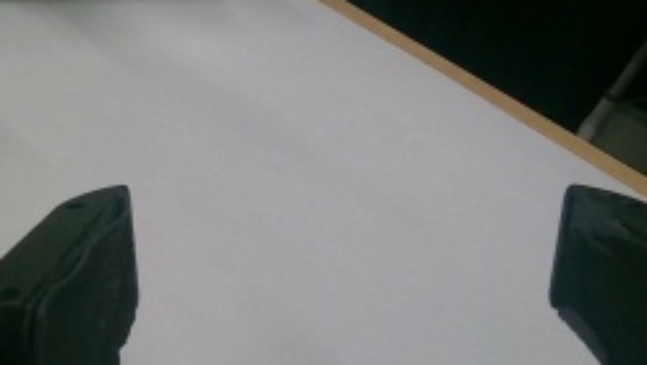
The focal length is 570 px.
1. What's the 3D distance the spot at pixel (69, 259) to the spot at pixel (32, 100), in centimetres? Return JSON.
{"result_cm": 22.7}
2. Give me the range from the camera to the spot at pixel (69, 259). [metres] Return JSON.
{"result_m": 0.071}
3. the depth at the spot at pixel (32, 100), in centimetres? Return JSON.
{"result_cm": 26.5}
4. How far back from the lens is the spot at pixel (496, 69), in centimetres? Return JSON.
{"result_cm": 175.1}
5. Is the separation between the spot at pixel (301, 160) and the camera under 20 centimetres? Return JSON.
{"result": false}
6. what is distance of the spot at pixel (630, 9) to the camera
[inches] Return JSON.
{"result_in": 61.2}
